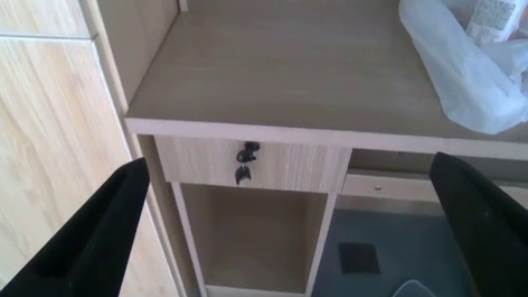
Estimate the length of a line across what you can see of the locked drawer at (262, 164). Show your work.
Real span ≈ 28.9 cm
Opposite edges: (160, 158), (345, 170)
Span in the image = √((345 − 160)² + (170 − 158)²) = 185 px
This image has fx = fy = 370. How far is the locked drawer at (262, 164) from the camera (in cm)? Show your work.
Depth = focal length × real span / span in the image = 370 × 28.9 / 185 = 57.8 cm
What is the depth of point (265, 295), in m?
0.984
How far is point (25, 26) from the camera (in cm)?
41.0
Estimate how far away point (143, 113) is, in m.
0.508
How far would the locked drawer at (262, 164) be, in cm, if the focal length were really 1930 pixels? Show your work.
Depth = focal length × real span / span in the image = 1930 × 28.9 / 185 = 301.5 cm
